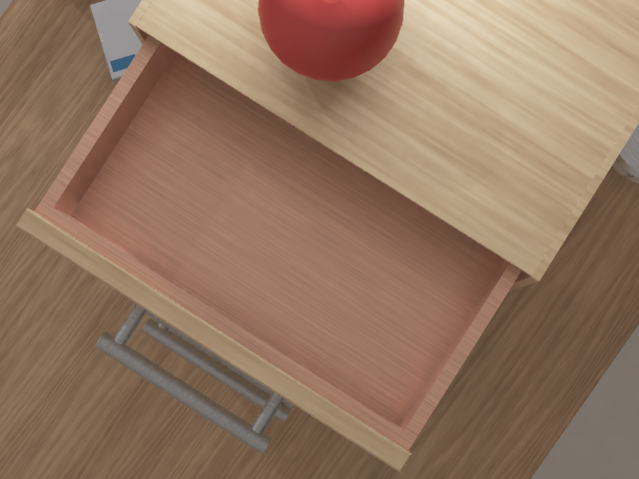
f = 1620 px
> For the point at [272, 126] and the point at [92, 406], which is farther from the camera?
the point at [92, 406]
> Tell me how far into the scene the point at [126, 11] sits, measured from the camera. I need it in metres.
1.27 m
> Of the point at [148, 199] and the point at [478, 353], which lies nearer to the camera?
the point at [148, 199]
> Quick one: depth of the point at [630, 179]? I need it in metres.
1.30 m
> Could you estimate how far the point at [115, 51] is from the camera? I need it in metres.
1.27 m
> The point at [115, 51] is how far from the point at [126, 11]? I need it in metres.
0.03 m
